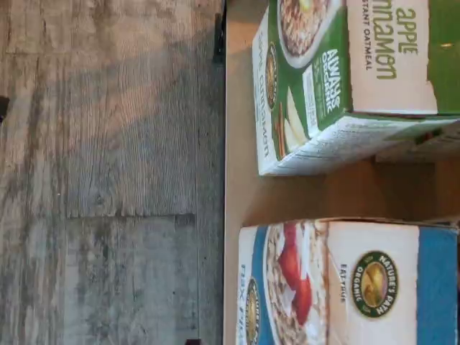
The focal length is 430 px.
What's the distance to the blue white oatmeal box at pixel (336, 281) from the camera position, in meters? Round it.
About 0.19 metres
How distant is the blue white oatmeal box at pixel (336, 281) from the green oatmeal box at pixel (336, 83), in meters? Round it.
About 0.09 metres
